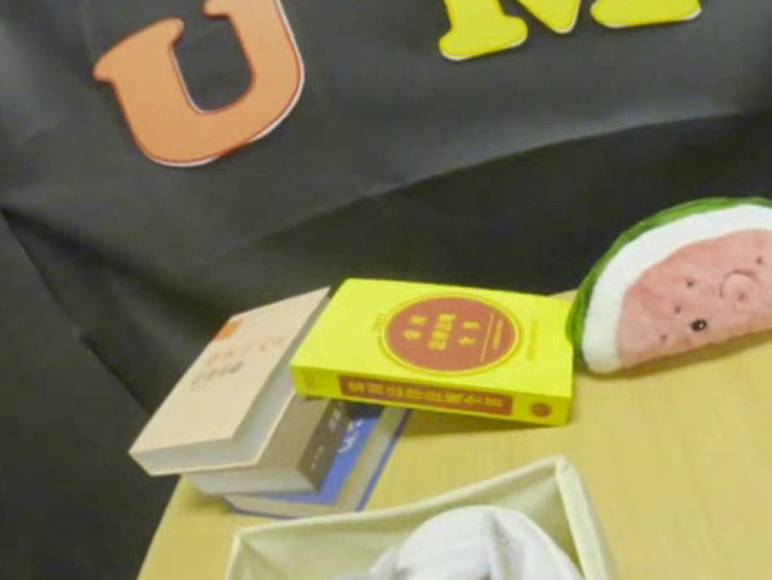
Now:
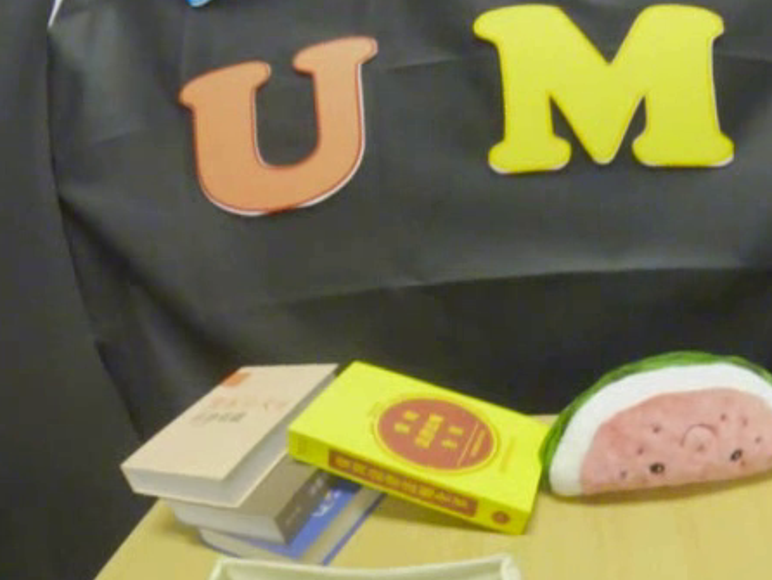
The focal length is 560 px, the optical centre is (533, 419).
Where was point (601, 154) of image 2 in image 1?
[560, 24]
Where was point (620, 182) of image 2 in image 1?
[587, 48]
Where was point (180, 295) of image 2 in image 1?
[152, 261]
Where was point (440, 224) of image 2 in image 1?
[402, 122]
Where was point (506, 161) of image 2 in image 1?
[459, 48]
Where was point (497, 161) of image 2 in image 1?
[450, 50]
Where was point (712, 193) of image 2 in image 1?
[688, 45]
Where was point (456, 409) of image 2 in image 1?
[466, 303]
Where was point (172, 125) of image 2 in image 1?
[95, 103]
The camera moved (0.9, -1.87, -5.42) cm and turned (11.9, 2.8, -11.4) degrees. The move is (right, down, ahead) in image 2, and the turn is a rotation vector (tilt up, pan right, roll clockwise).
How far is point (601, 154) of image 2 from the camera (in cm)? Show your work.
In image 1: (560, 24)
Lens distortion: too large to triangulate
Estimated depth ≈ 70.4 cm
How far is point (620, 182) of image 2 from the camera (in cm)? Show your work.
In image 1: (587, 48)
Lens distortion: too large to triangulate
Estimated depth ≈ 72.5 cm
